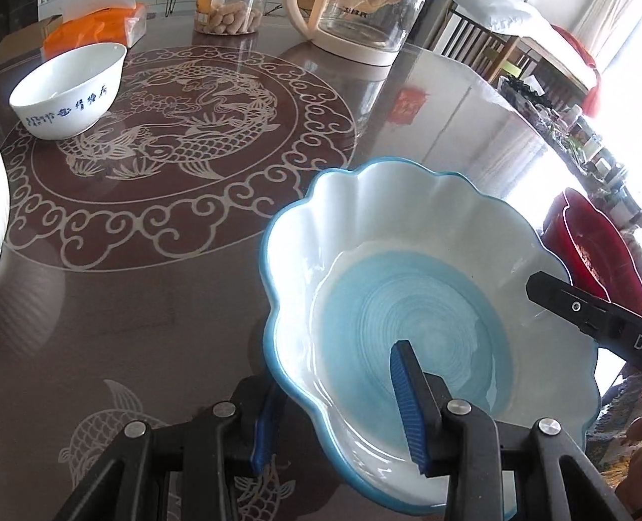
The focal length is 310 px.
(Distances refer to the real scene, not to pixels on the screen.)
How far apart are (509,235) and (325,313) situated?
12.2 cm

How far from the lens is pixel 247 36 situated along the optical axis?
357 mm

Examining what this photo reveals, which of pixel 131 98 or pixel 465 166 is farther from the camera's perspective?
pixel 465 166

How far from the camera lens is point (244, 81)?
0.28 m

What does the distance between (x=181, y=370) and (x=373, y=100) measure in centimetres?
33.0

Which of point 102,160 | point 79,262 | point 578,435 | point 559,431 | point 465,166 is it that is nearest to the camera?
point 559,431

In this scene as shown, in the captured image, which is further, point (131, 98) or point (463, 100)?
point (463, 100)

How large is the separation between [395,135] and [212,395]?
0.28m

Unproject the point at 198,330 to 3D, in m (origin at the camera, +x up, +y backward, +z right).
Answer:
(-0.034, -0.142, -0.061)

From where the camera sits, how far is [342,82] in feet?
1.07

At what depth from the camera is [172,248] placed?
162 mm

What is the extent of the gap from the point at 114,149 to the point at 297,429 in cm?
23.1

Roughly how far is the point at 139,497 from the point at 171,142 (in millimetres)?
228

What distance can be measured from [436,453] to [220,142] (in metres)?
0.23

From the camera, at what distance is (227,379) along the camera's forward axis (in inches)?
5.27

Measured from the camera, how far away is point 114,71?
0.545 ft

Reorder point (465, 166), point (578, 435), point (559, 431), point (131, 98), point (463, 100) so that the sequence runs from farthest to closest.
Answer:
point (463, 100) → point (465, 166) → point (131, 98) → point (578, 435) → point (559, 431)

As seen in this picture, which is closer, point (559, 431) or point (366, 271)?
point (559, 431)

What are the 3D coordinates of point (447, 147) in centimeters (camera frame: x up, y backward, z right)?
(12.7, -30.7, 13.8)

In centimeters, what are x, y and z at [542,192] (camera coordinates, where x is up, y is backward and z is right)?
(9.8, -33.8, 30.3)

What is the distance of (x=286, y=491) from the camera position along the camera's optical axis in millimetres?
111

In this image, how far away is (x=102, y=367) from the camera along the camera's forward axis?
0.384 feet

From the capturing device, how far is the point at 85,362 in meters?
0.12
